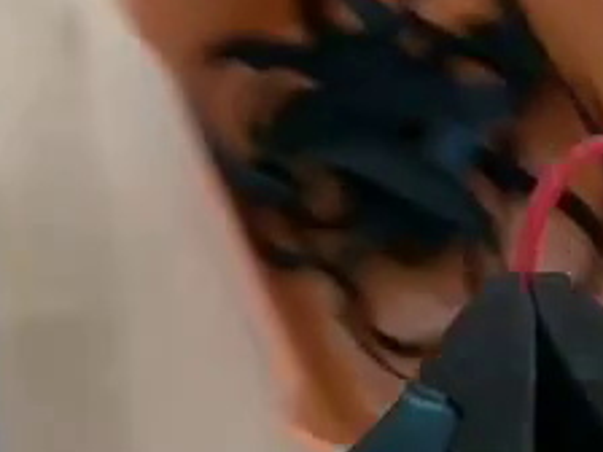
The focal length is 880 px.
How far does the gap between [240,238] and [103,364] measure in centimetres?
8.0

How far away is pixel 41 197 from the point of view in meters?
0.36

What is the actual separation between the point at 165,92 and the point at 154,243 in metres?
0.07

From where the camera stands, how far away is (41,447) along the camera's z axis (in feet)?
1.06

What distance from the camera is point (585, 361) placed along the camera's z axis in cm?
7.7

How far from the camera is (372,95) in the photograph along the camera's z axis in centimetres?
30.6

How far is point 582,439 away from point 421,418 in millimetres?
16

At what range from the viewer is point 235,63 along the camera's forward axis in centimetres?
31.7

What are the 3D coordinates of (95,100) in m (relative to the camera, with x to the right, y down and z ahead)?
(-0.083, -0.052, 0.377)

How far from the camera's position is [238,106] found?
31.2 cm

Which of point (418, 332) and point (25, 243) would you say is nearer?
point (418, 332)

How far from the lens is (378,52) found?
310 mm

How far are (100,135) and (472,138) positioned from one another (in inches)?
6.15

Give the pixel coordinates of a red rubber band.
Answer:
(593,211)

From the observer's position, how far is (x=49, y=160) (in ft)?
1.21

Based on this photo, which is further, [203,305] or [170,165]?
[170,165]

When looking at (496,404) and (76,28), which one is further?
(76,28)

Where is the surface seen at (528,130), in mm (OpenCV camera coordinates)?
(85, -36, 319)
